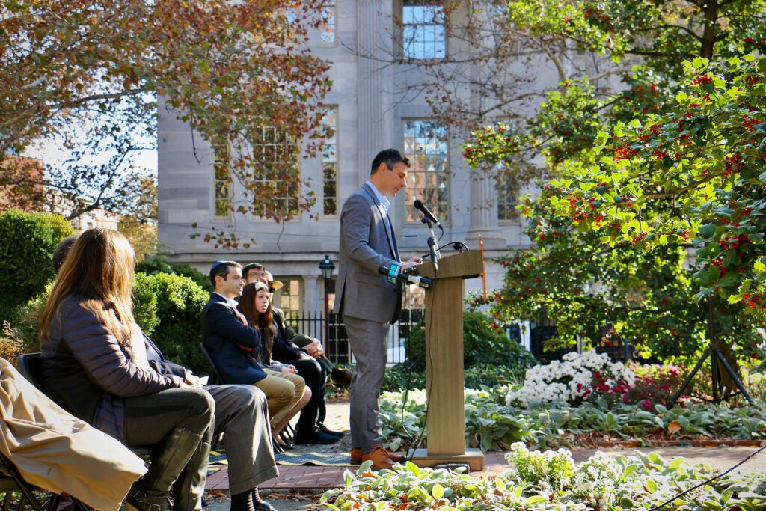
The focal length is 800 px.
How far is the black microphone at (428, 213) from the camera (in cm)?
536.7
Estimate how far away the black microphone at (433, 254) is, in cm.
526.2
